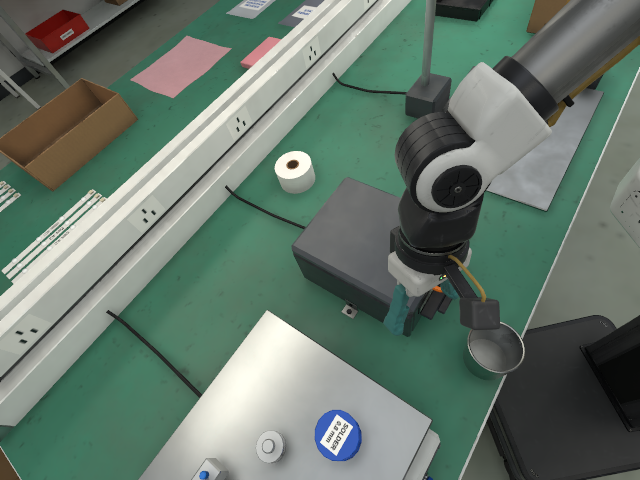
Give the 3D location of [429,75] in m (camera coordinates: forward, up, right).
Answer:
(0.869, 0.402, 0.267)

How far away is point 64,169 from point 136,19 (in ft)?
11.108

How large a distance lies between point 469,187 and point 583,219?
169.1cm

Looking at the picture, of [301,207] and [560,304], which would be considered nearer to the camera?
[301,207]

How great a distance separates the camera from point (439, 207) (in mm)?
279

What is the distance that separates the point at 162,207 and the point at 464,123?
2.224 feet

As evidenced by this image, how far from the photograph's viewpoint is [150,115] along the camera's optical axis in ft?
3.830

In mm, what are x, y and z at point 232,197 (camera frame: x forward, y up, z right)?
(906, 108, -223)

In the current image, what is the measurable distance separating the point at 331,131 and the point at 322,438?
0.750 meters

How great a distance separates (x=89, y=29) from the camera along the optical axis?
123.89 inches

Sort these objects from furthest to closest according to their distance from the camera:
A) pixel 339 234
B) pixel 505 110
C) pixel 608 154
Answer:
pixel 608 154 > pixel 339 234 > pixel 505 110

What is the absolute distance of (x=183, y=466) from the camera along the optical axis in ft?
1.688

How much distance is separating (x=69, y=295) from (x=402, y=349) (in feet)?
2.078

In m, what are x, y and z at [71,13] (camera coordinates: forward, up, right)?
(3.140, 1.999, -2.193)

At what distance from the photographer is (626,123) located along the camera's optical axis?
1.810 m

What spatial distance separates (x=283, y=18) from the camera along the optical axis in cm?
134.7

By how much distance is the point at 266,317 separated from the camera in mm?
614

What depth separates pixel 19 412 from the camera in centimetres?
68.4

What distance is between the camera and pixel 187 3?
11.614ft

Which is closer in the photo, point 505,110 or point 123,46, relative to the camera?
point 505,110

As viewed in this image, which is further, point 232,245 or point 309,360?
point 232,245

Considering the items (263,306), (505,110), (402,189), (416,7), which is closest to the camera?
(505,110)

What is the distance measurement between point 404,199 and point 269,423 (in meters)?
0.394
